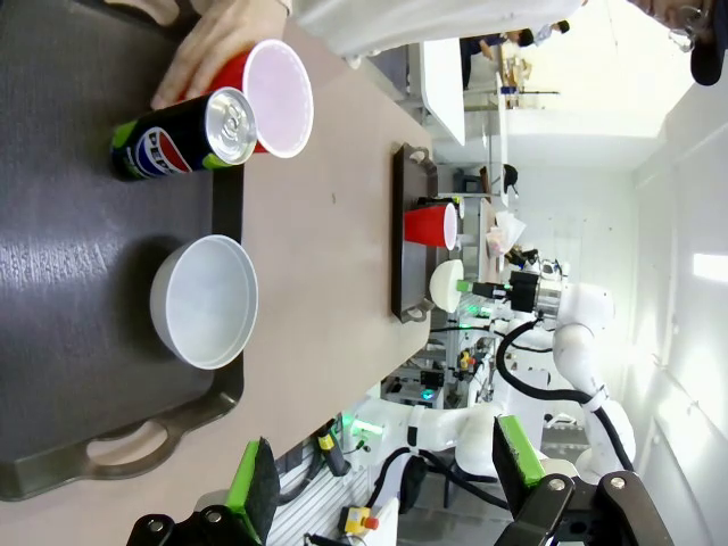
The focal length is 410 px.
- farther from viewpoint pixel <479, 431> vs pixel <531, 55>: pixel <531, 55>
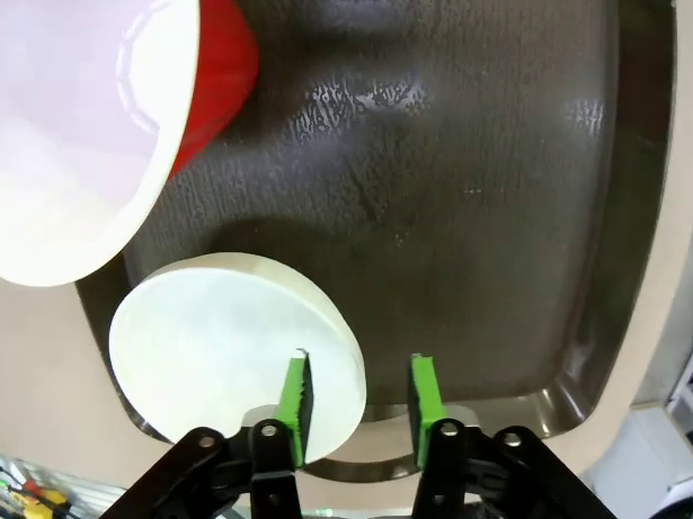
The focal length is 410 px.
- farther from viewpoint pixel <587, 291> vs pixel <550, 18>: pixel <587, 291>
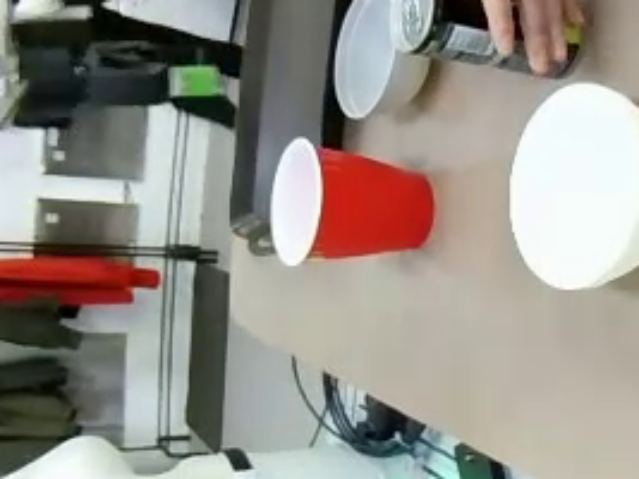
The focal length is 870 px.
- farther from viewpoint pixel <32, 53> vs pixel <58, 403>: pixel <58, 403>
